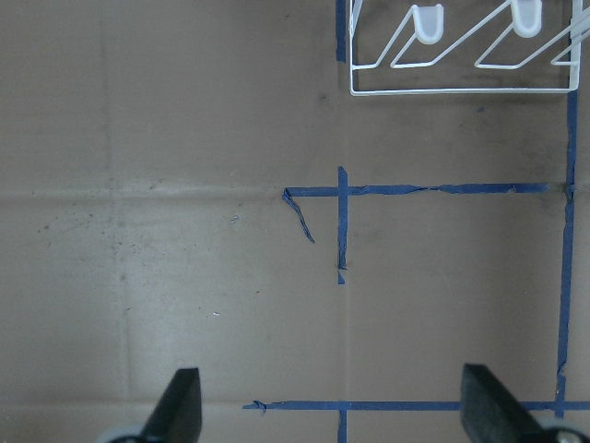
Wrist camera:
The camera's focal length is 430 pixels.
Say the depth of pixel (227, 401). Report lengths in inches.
19.1in
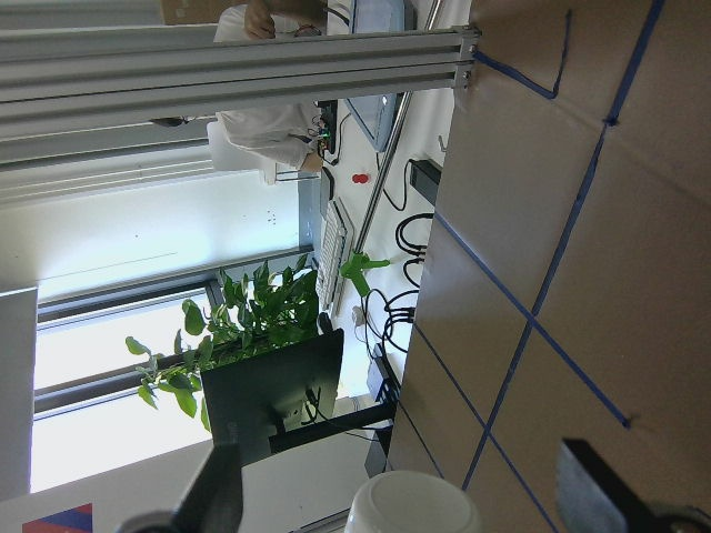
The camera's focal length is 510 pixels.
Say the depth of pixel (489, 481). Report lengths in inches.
32.0in
